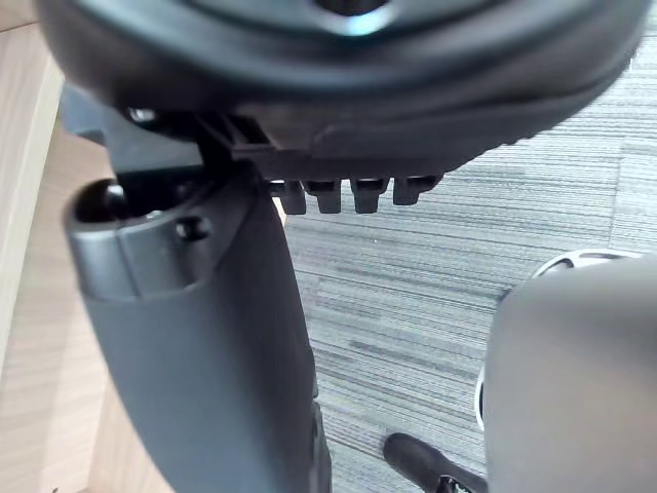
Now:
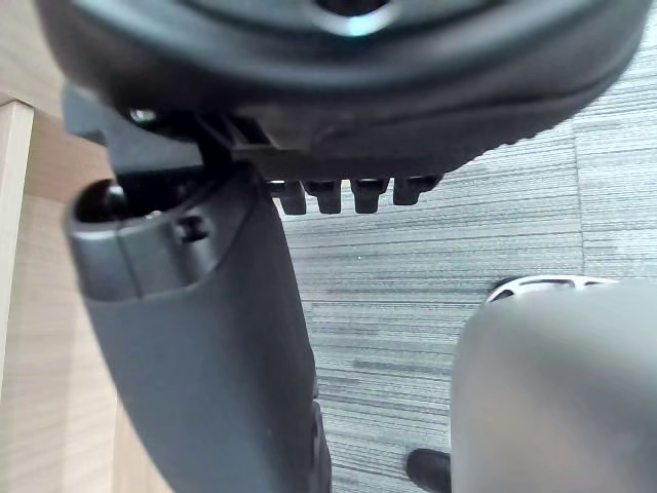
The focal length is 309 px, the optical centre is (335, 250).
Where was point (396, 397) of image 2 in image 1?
[386, 382]
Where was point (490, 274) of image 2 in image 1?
[503, 281]
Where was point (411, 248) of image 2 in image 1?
[428, 240]
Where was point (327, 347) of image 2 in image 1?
[327, 322]
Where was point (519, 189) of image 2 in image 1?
[553, 200]
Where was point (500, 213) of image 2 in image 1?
[527, 221]
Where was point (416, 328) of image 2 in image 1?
[418, 320]
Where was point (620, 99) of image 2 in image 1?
out of view
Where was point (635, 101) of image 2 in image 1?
out of view
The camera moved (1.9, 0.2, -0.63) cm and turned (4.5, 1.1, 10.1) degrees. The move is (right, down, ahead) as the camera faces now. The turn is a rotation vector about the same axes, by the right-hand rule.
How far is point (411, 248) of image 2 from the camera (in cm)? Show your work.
In image 1: (428, 240)
Lens distortion: small
Without the rotation = (428, 240) rotated by (-4.5, -1.1, -10.1) degrees = (420, 249)
Disparity in x = 420 − 411 = 9 px, too small to triangulate
Estimated depth ≈ 61.7 cm
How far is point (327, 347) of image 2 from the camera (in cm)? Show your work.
In image 1: (327, 322)
Lens distortion: small
Without the rotation = (327, 322) rotated by (-4.5, -1.1, -10.1) degrees = (336, 349)
Disparity in x = 336 − 327 = 9 px, too small to triangulate
Estimated depth ≈ 65.3 cm
